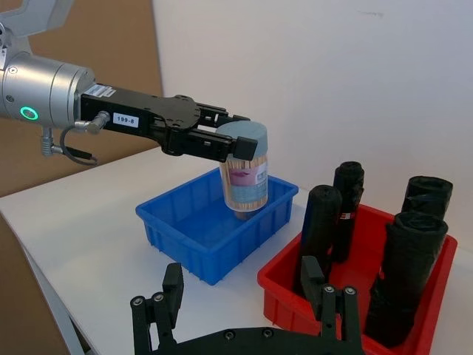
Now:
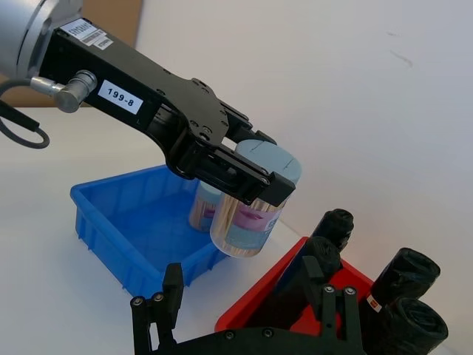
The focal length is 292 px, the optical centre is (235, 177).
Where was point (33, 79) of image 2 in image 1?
[75, 123]
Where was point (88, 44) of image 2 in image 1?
[100, 96]
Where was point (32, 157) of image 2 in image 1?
[108, 198]
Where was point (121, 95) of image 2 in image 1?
[125, 118]
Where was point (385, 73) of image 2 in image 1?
[363, 32]
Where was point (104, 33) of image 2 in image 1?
[110, 87]
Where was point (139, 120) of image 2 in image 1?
[141, 130]
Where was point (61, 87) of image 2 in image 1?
[89, 122]
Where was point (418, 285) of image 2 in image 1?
[434, 205]
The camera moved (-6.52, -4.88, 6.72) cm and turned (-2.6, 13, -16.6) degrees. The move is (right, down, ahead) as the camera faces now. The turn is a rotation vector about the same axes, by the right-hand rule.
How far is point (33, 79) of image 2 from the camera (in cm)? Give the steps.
In image 1: (75, 123)
Lens distortion: small
Corrected for the turn = (75, 123) rotated by (2.6, -13, 16.6) degrees = (3, 37)
Shift in y = 37 - 79 = -42 px
Pixels from centre = 37 - 177 = -140 px
Depth = (focal length * move down - pixels from centre * move ahead) / shift = (292 * (-4.88) - (-140) * 6.72) / (-42) = (-1424.96 - (-940.8)) / (-42) = -484.16 / (-42) = 11.5 cm
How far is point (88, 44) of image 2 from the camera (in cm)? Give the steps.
In image 1: (100, 96)
Lens distortion: small
Corrected for the turn = (100, 96) rotated by (2.6, -13, 16.6) degrees = (44, 18)
Shift in x = 44 - 88 = -44 px
Pixels from centre = 44 - 235 = -191 px
Depth = (focal length * move right - pixels from centre * move ahead) / shift = (292 * (-6.52) - (-191) * 6.72) / (-44) = (-1903.84 - (-1283.52)) / (-44) = -620.32 / (-44) = 14.1 cm
